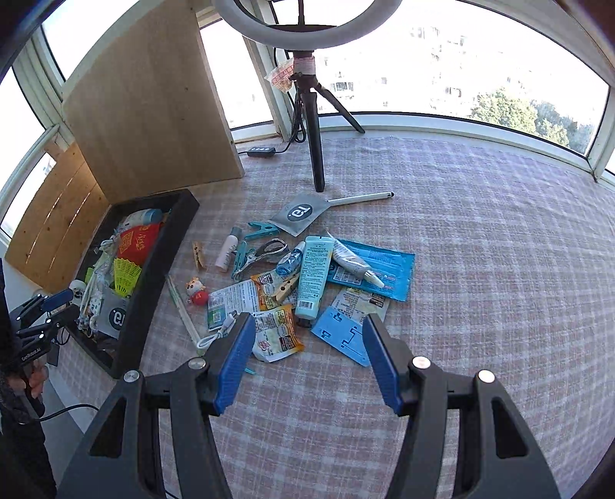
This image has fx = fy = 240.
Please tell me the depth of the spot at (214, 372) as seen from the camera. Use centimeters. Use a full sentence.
The distance between the lens and the spot at (214, 372) is 7.1 centimeters.
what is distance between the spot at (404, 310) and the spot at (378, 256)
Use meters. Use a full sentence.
A string stretched from the spot at (404, 310) to the spot at (378, 256) would measure 0.074 meters.
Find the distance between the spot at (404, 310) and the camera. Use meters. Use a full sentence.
The spot at (404, 310) is at a depth of 0.248 meters.
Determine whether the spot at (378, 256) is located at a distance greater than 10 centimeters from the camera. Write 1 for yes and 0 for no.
1
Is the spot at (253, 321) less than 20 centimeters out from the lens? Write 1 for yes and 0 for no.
1
